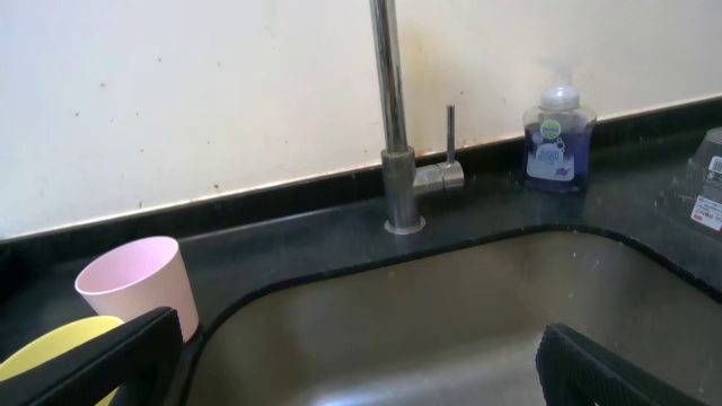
Determine how far the end effector tips are from the tap near [388, 113]. I need it in inches. Return JSON.
Answer:
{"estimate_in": 9.0}
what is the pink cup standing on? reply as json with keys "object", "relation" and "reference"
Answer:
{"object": "pink cup", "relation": "on", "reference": "black counter"}
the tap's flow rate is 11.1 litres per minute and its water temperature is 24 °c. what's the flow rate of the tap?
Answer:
11.1 litres per minute
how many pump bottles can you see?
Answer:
there is one pump bottle.
Gripper needs to go left or right to reach the blue soap bottle near [555, 138]? Return JSON.
Answer:
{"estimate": "right"}
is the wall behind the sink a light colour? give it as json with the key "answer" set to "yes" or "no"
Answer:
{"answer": "yes"}
how far forward along the tool axis is the blue soap bottle near [555, 138] relative to the finger tips
I need it in inches. Return JSON.
Answer:
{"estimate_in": 10.0}
